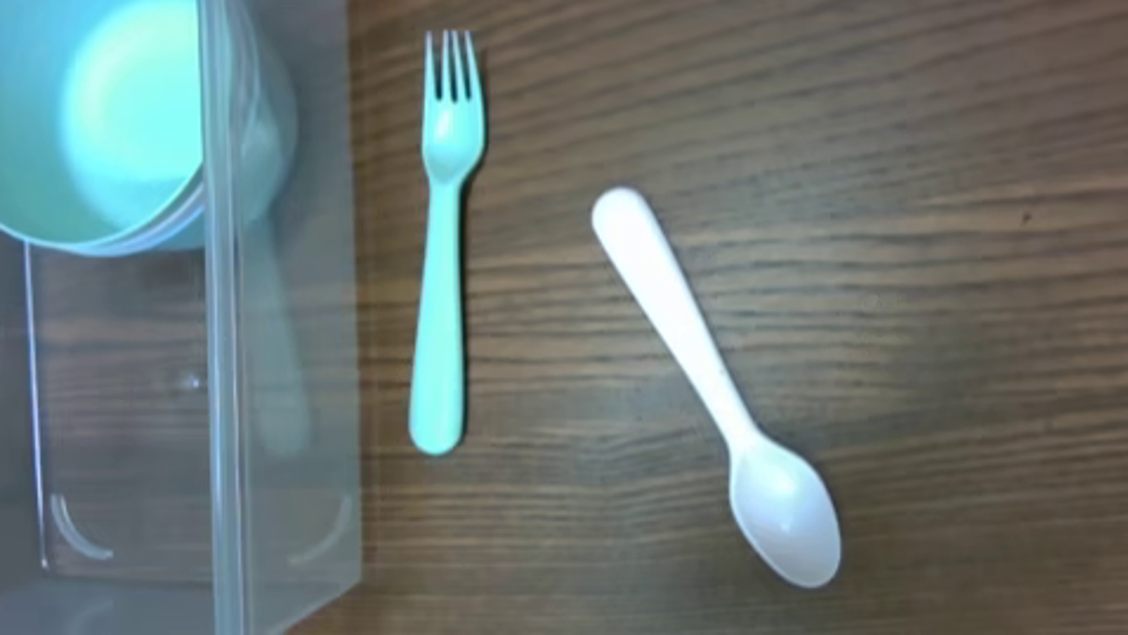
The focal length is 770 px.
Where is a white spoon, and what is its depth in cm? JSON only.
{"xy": [779, 496], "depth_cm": 26.9}
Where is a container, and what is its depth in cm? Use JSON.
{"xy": [156, 499], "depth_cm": 33.2}
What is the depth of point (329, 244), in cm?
30.5
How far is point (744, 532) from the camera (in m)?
0.274
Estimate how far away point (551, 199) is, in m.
0.294
